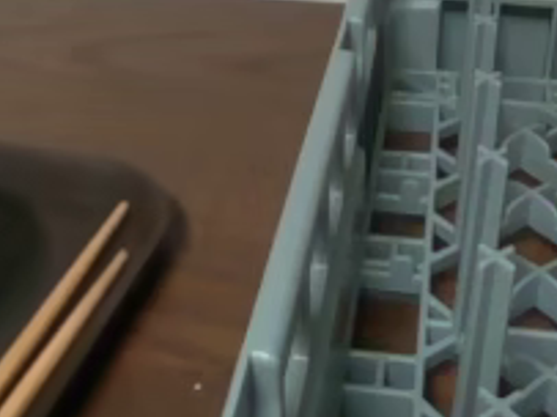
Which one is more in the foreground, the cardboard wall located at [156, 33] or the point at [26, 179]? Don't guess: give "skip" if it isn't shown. skip
What's the depth of the chopsticks located at [20, 385] in this frame? Roughly is fine. Don't guess: give "skip" if it isn't shown. Close to 13 inches.
how far is the point at [42, 338] from the point at [369, 9] in real life
Roughly is fine. ~7 inches
How far off is the point at [157, 303] from whoever took this picture? Roughly is fine. It's roughly 14 inches from the lens.
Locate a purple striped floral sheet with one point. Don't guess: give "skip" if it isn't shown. skip
